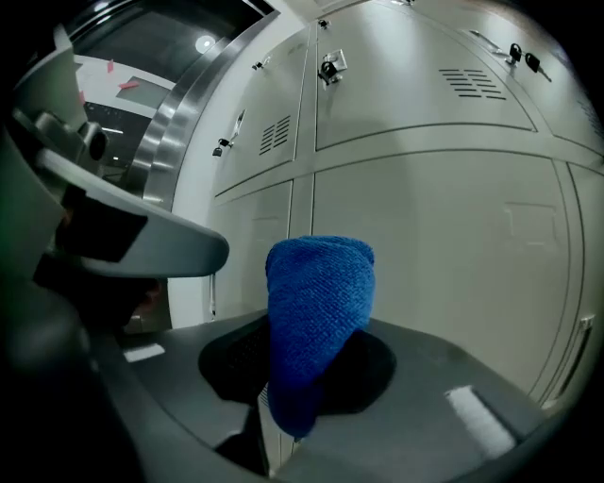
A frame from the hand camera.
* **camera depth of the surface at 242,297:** 215 mm
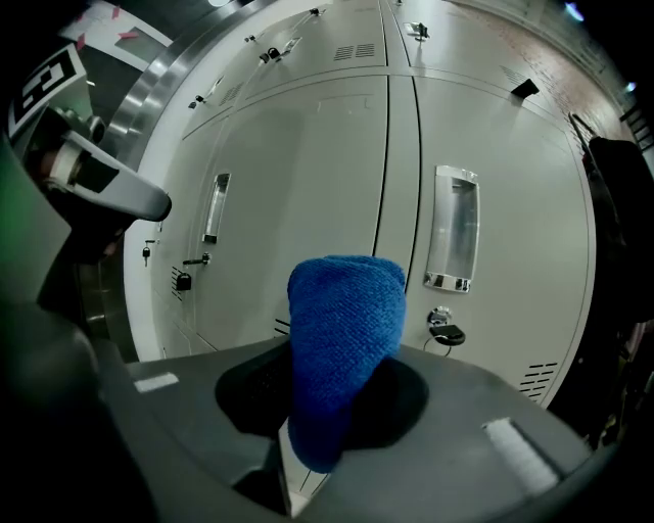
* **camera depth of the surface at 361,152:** 129 mm
